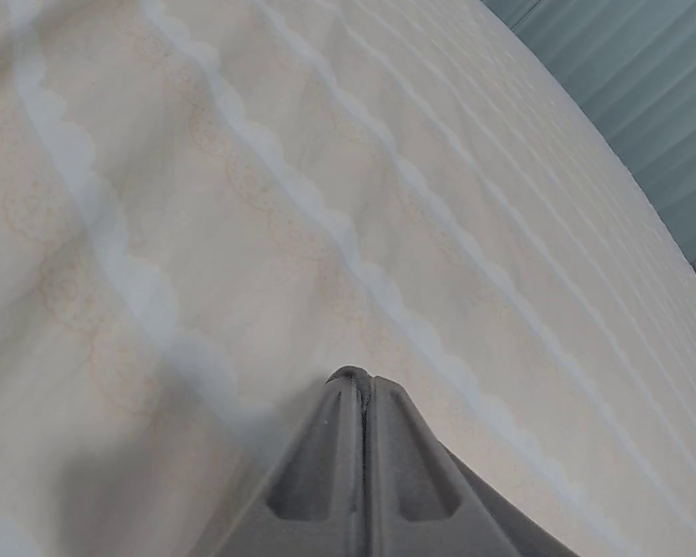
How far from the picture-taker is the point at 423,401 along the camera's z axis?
0.14 m

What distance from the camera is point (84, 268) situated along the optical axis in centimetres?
9.3

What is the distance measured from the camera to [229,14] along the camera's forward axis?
0.552 ft

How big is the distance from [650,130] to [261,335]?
159.5 cm

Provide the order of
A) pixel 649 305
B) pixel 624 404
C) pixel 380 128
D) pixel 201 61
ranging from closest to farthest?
pixel 201 61
pixel 380 128
pixel 624 404
pixel 649 305

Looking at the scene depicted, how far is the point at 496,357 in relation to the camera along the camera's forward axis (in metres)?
0.18

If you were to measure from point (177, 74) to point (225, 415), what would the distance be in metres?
0.14

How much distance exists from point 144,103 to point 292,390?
0.13m

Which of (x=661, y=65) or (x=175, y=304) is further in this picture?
(x=661, y=65)

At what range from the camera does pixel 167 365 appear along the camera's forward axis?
9.9 centimetres

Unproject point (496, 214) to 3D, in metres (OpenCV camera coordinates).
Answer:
(0.109, -0.044, 0.238)

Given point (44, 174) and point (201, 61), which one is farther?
point (201, 61)

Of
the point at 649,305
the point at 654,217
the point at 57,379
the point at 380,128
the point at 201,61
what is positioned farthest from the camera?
the point at 654,217

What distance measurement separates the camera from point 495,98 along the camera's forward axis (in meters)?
0.36

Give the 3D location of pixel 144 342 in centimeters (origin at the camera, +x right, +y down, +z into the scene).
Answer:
(-6.1, 2.1, 9.7)

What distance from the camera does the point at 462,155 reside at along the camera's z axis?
247 mm

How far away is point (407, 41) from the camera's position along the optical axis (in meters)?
0.29

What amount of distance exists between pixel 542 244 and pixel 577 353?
92 mm

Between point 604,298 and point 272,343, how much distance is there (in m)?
0.33

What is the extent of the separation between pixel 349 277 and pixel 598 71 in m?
1.48

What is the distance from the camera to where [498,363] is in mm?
177

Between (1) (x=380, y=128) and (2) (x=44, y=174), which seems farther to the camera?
(1) (x=380, y=128)

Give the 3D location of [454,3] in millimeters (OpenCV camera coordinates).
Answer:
(217, -546, 538)
